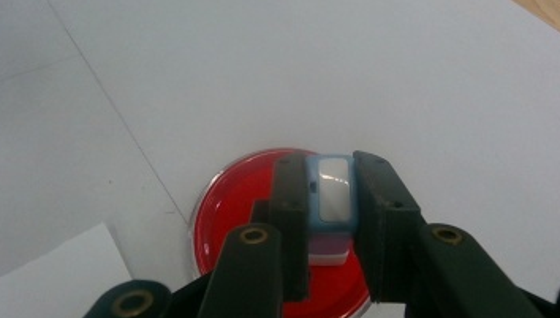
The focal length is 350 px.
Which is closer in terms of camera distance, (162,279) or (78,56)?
(162,279)

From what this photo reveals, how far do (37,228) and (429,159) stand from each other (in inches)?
7.14

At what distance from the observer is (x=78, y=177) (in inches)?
6.10

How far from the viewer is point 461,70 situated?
0.21 meters

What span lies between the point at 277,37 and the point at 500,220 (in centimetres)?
16.1

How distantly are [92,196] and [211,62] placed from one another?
0.10m

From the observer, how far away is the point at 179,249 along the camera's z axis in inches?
5.60

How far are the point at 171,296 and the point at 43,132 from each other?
0.469 feet

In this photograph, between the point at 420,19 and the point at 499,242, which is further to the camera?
the point at 420,19

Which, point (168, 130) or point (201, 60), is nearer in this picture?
point (168, 130)

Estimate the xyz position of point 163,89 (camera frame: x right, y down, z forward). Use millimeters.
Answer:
(-61, -37, 185)

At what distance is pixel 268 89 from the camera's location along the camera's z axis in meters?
0.19

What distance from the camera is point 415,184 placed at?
0.17 m

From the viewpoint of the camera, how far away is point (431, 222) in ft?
0.52

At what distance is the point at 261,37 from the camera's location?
0.21 m

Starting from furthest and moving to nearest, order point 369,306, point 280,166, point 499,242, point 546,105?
point 546,105, point 499,242, point 369,306, point 280,166

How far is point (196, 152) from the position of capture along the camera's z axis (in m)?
0.17

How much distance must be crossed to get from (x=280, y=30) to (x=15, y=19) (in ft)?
0.49

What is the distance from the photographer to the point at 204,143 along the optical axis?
17.0 centimetres

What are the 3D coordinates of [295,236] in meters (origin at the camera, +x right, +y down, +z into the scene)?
(0.003, 0.017, 0.076)

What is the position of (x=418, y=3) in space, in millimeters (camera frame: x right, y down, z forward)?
(102, -115, 249)

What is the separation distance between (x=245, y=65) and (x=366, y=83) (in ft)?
0.23

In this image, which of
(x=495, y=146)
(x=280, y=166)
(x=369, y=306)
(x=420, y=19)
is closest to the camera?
(x=280, y=166)
